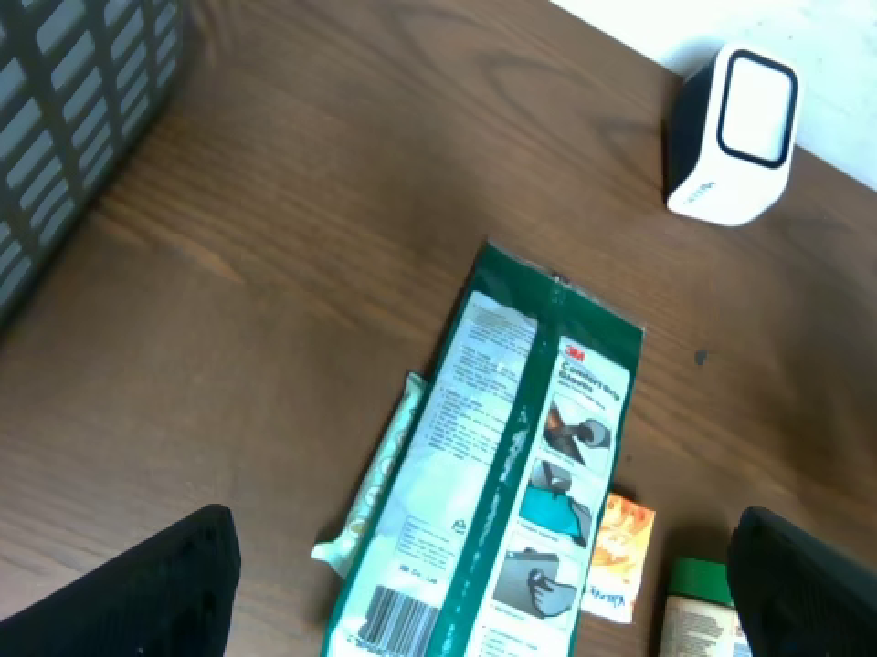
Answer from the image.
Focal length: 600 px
The lateral shift required before the jaws line up with the green lid is 14 centimetres to the right.
The side offset from the fingertips to the packet at <335, 553> works out to 8 centimetres to the left.
The horizontal and vertical correction to target the package at <464, 584> is 1 centimetre to the left and 20 centimetres down.
